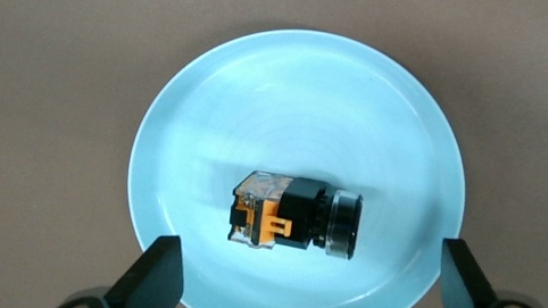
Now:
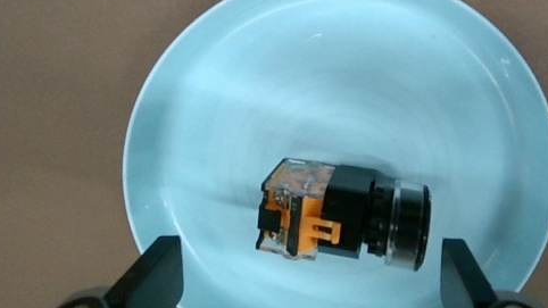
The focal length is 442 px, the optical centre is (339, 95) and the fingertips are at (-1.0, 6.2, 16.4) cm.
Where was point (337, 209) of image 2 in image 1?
[289, 210]
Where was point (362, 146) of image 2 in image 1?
[315, 162]
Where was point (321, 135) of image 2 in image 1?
[283, 154]
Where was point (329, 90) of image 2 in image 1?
[288, 119]
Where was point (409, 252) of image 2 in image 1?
[343, 245]
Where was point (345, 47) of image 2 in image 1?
[301, 86]
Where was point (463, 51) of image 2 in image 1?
[393, 92]
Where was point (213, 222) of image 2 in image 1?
[195, 218]
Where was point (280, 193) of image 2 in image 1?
[247, 197]
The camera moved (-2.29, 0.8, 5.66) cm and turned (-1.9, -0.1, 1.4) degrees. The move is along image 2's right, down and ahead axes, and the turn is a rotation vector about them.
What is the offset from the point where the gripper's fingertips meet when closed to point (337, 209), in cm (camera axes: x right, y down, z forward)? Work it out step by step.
In image 1: (289, 210)
Lens distortion: small
Corrected for the turn = (289, 210) rotated by (1.9, 0.1, -1.4) degrees = (293, 196)
Disparity in x = 293 - 337 = -44 px
Pixels from centre = 293 - 339 = -46 px
Depth = (focal length * move right - pixels from centre * move ahead) / disparity = (442 * (-2.29) - (-46) * 5.66) / (-44) = (-1012.18 - (-260.36)) / (-44) = -751.82 / (-44) = 17.1 cm
Right of the camera = (x - centre x) * depth / focal length = (337 - 339) * 17.1 / 442 = -0.1 cm
Down from the camera = (y - centre y) * depth / focal length = (209 - 95) * 17.1 / 442 = 4.4 cm
From the fingertips = (right, down, depth) - fingertips = (-0.1, 4.4, 17.1) - (-1.0, 6.2, 16.4) = (0.9, -1.8, 0.7) cm
Would the fingertips close on that exact spot? maybe
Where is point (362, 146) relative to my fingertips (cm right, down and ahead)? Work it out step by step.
In image 1: (315, 162)
Lens distortion: small
Corrected for the turn = (315, 162) rotated by (1.9, 0.1, -1.4) degrees = (317, 148)
Disparity in x = 317 - 362 = -45 px
Pixels from centre = 317 - 339 = -22 px
Depth = (focal length * move right - pixels from centre * move ahead) / disparity = (442 * (-2.29) - (-22) * 5.66) / (-45) = (-1012.18 - (-124.52)) / (-45) = -887.66 / (-45) = 19.7 cm
Right of the camera = (x - centre x) * depth / focal length = (362 - 339) * 19.7 / 442 = 1.0 cm
Down from the camera = (y - centre y) * depth / focal length = (146 - 95) * 19.7 / 442 = 2.3 cm
From the fingertips = (right, down, depth) - fingertips = (1.0, 2.3, 19.7) - (-1.0, 6.2, 16.4) = (2.0, -3.9, 3.3) cm
Would the fingertips close on that exact spot? no
